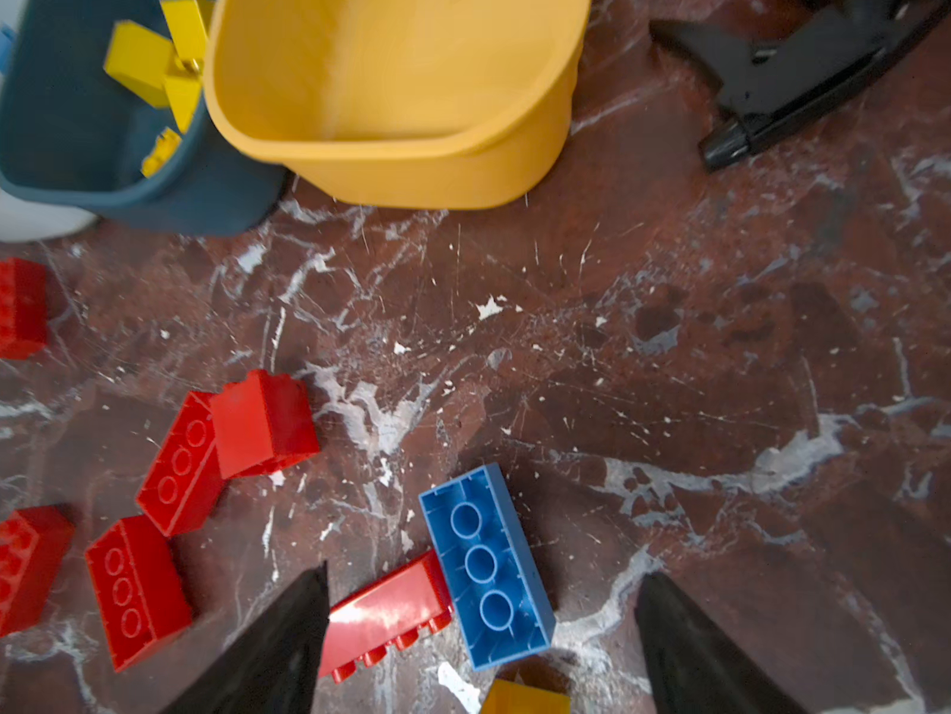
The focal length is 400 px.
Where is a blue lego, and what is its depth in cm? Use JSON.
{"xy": [501, 601], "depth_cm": 15.6}
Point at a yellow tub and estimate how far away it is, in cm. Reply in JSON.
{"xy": [406, 100], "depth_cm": 21.9}
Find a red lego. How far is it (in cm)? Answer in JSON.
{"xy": [144, 611], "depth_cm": 20.8}
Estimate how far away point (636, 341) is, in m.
0.170
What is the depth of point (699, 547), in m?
0.153
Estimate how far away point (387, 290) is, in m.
0.212
